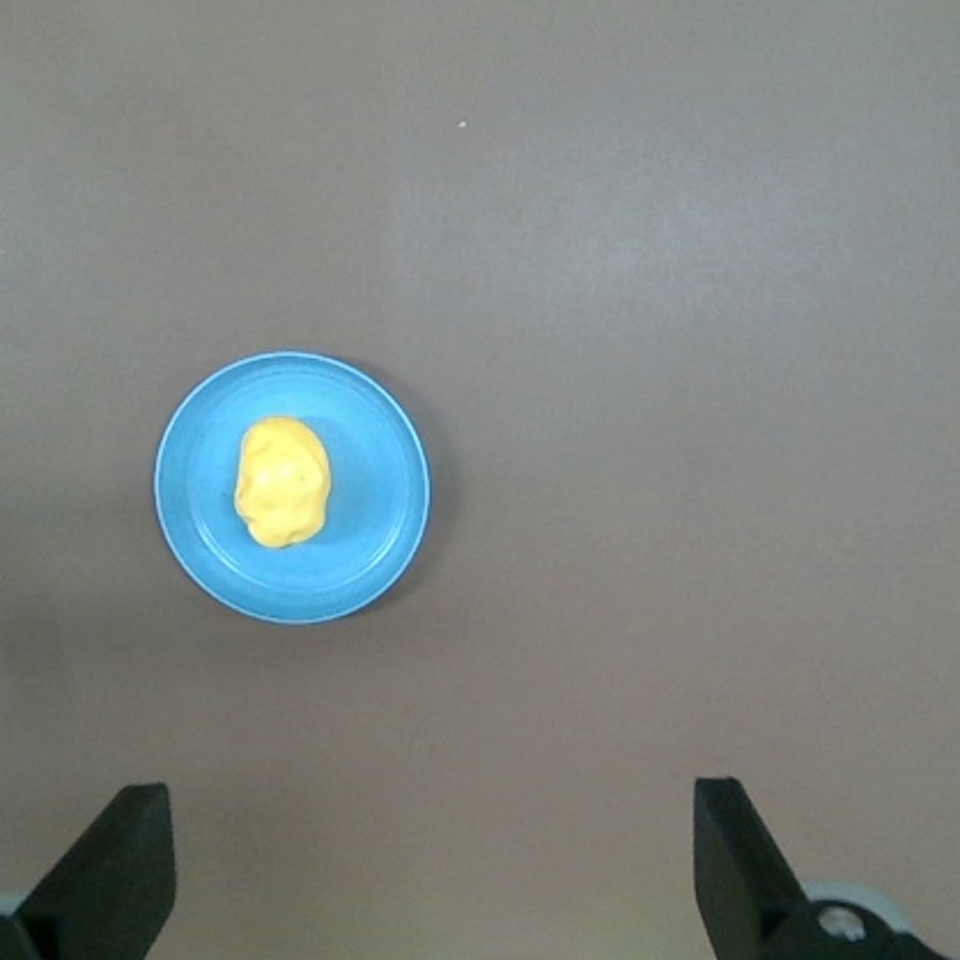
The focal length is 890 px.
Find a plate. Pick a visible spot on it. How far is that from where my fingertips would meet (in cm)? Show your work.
Where the fingertips would meet: at (434, 795), depth ≈ 16.4 cm
Plate: at (327, 577), depth ≈ 66.5 cm
Forward = object depth − fingertip depth = 66.5 − 16.4 = 50.1 cm
Right of the fingertips ≈ -11.3 cm
Down from the fingertips ≈ 1.9 cm
Total distance = √(forward² + right² + down²) = √(50.1² + (-11.3)² + 1.9²) = 51.4 cm
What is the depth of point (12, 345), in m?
0.656
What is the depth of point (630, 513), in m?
0.671
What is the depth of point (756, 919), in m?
0.113
